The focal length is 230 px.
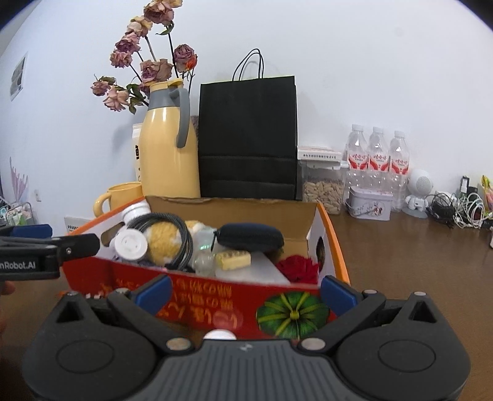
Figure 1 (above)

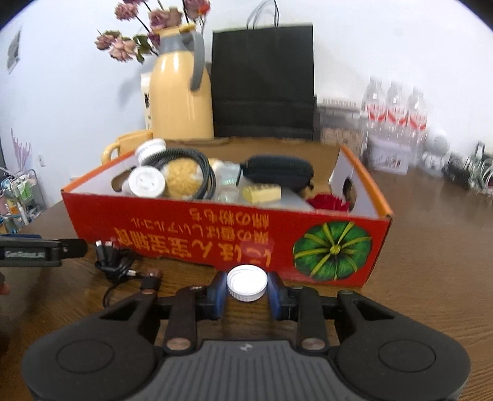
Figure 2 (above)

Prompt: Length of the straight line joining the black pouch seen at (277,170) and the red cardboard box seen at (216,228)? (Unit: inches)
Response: The Euclidean distance from the black pouch seen at (277,170) to the red cardboard box seen at (216,228) measures 3.3 inches.

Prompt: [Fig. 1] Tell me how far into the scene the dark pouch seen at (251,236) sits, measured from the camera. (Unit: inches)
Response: The distance between the camera and the dark pouch seen at (251,236) comes out to 9.0 inches.

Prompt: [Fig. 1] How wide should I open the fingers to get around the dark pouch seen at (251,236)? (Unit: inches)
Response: The dark pouch seen at (251,236) is roughly 1.1 inches across.

